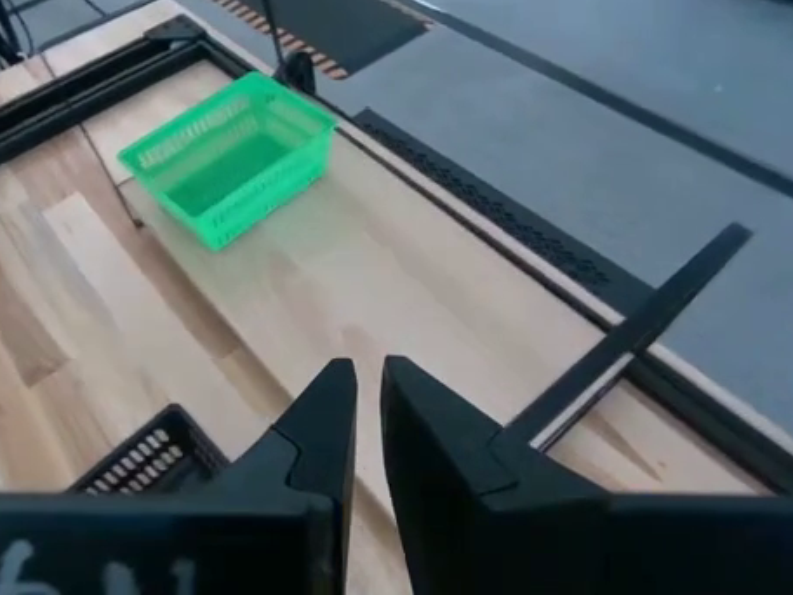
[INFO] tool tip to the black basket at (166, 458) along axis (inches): 9.1
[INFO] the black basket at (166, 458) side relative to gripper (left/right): left
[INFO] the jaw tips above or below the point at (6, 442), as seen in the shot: above
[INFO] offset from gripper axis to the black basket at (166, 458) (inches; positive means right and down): -4.6, 7.8
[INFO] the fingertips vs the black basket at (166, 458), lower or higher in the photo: higher
